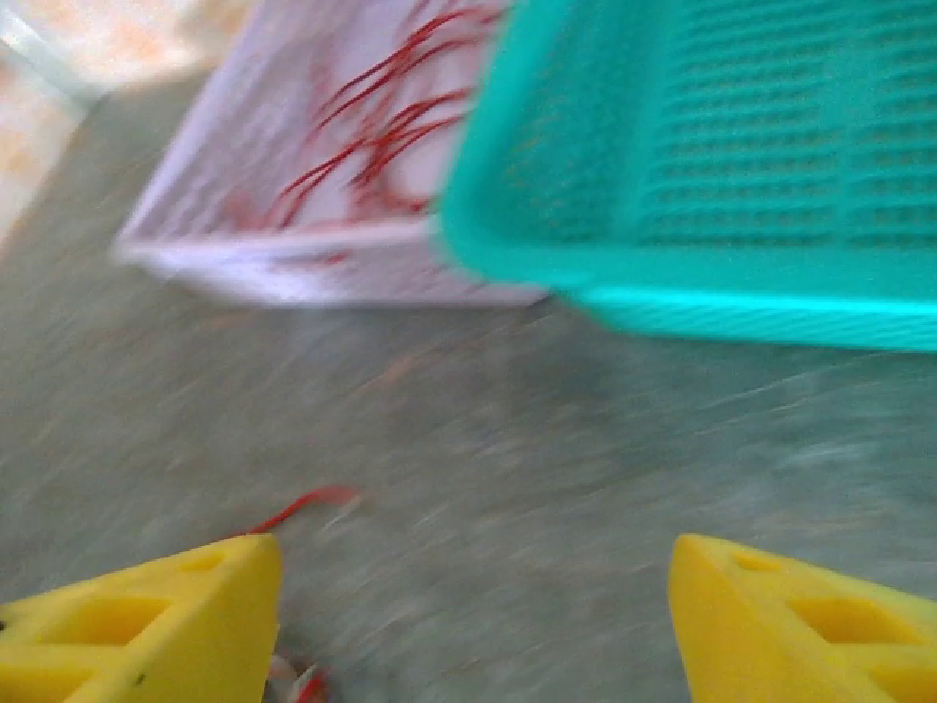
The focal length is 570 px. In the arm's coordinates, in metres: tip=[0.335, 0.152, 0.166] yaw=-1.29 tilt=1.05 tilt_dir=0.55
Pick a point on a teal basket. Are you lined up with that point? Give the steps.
Teal basket: at (700, 167)
Spot straight below the gripper: (646, 629)
Error right in the image ≈ 0.061 m
Error up in the image ≈ 0.206 m
Image right, in the arm's axes = (cos(yaw), sin(yaw)) = (cos(-1.29), sin(-1.29)) = (0.277, -0.961)
Image up, in the arm's axes = (-sin(yaw), cos(yaw)) = (0.961, 0.277)
Move = error right * image right + error up * image up = 0.061 * (0.277, -0.961) + 0.206 * (0.961, 0.277) = (0.215, -0.002) m
New position = tip + move = (0.335, 0.152) + (0.215, -0.002) = (0.550, 0.150) m
Length of the move = sqrt(0.215^2 + (-0.002)^2) = 0.215 m
Lined up (within 0.02 m)? 0.215 >= 0.02, so no
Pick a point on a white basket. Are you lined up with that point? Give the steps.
White basket: at (239, 138)
Spot straight below the gripper: (646, 629)
Error right in the image ≈ -0.221 m
Error up in the image ≈ 0.315 m
Image right, in the arm's axes = (cos(yaw), sin(yaw)) = (cos(-1.29), sin(-1.29)) = (0.277, -0.961)
Image up, in the arm's axes = (-sin(yaw), cos(yaw)) = (0.961, 0.277)
Move = error right * image right + error up * image up = -0.221 * (0.277, -0.961) + 0.315 * (0.961, 0.277) = (0.241, 0.300) m
New position = tip + move = (0.335, 0.152) + (0.241, 0.300) = (0.576, 0.452) m
Length of the move = sqrt(0.241^2 + 0.300^2) = 0.385 m
Lined up (within 0.02 m)? 0.385 >= 0.02, so no
